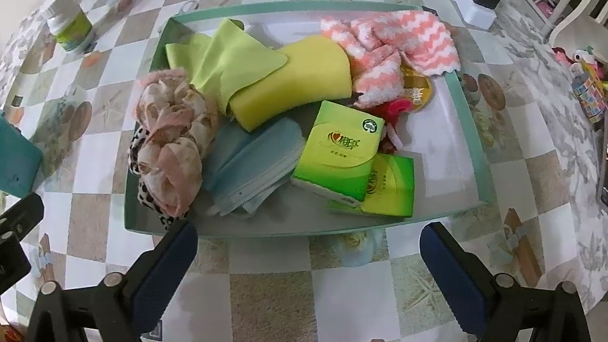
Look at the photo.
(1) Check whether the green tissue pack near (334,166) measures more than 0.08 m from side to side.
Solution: No.
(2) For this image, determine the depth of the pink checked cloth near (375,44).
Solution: 0.211 m.
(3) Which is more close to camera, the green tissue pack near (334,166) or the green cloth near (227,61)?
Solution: The green tissue pack.
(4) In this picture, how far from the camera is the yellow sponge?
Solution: 0.190 m.
